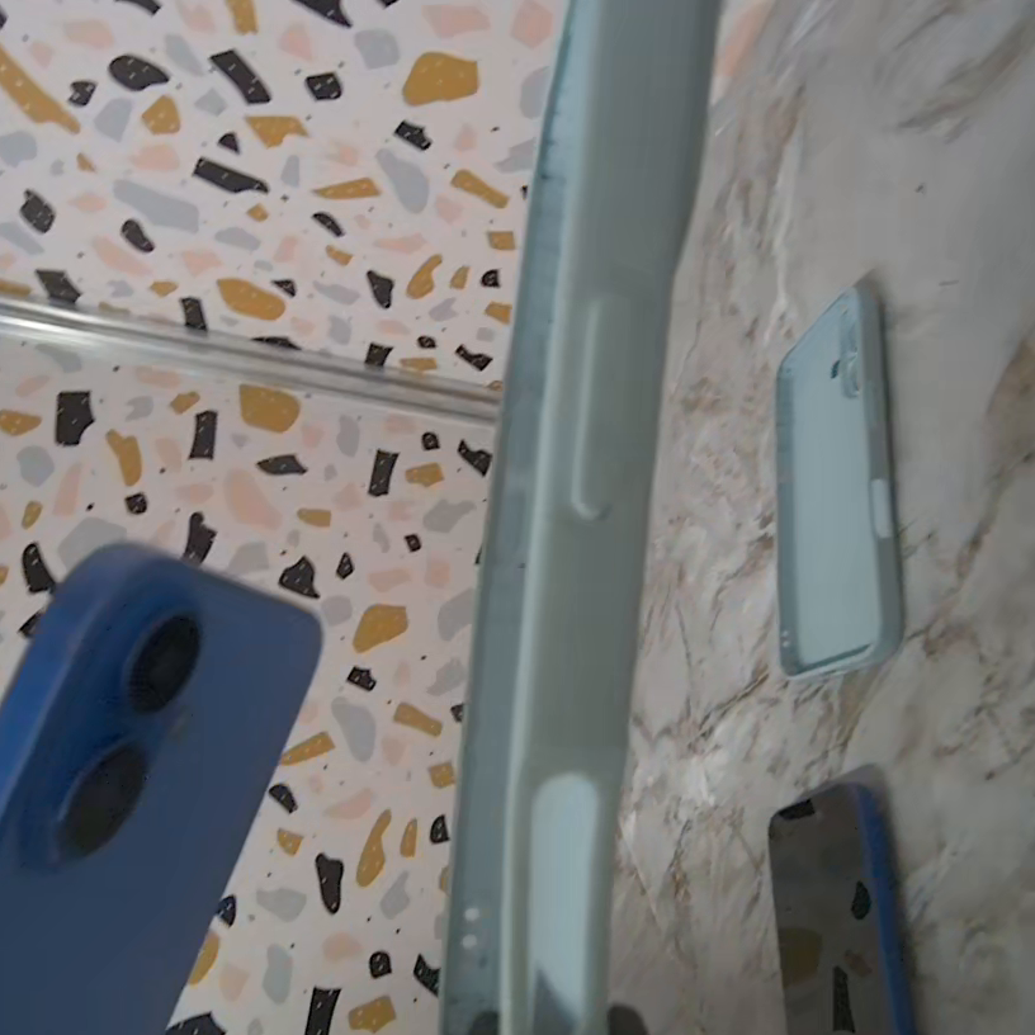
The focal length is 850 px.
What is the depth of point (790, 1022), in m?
0.332
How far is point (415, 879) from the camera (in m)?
0.811
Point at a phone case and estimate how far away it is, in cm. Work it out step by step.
Location: (840, 570)
Edges: (834, 303), (841, 672)
Apparent span = √((841 - 834)² + (672 - 303)²) = 369 px
Actual span ≈ 15.0 cm
Depth = focal length × actual span / apparent span = 850 × 15.0 / 369 = 34.6 cm
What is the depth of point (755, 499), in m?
0.437
